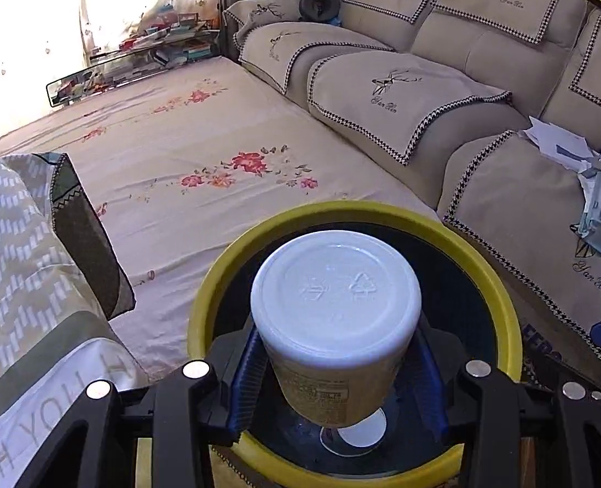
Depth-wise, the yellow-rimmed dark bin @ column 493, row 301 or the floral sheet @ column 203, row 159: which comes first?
the yellow-rimmed dark bin

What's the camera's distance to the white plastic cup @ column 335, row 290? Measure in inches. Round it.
about 4in

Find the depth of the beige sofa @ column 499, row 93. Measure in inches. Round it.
about 38in

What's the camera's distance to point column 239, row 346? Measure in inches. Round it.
about 4in

